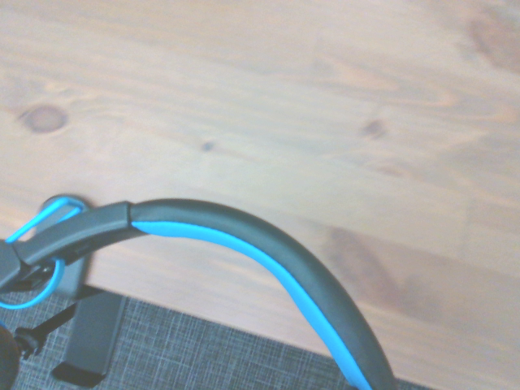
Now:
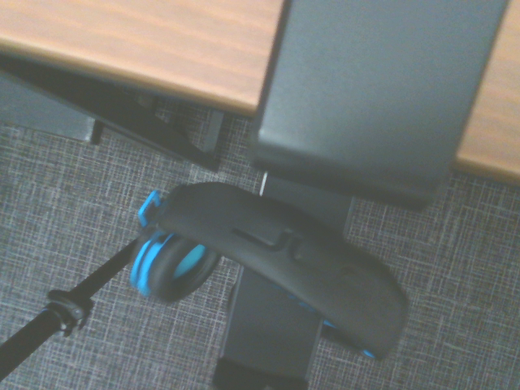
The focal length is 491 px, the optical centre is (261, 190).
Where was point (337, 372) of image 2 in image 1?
out of view
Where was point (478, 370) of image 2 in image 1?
out of view
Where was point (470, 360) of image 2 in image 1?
out of view
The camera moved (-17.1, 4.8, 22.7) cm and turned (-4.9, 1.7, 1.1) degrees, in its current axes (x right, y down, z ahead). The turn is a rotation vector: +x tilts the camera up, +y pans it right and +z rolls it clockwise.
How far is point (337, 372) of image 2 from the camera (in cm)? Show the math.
In image 1: out of view, so can't triangulate
Depth ≈ 82.6 cm
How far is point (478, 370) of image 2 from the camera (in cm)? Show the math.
In image 1: out of view, so can't triangulate
Depth ≈ 82.1 cm
